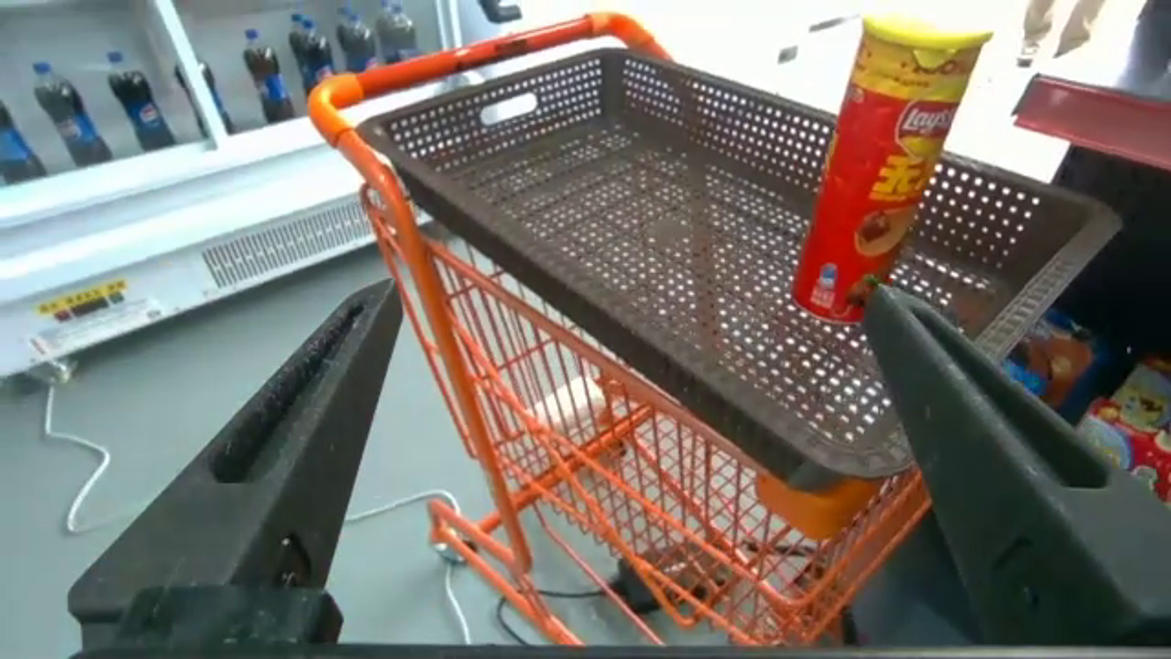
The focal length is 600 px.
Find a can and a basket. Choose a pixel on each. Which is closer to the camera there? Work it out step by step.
Can: at (886, 165), depth ≈ 36.0 cm
Basket: at (531, 101), depth ≈ 66.2 cm
Depths: 36.0 < 66.2
Closer: can
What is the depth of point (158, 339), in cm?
146.7
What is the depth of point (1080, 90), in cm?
47.4
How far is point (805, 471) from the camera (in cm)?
27.6
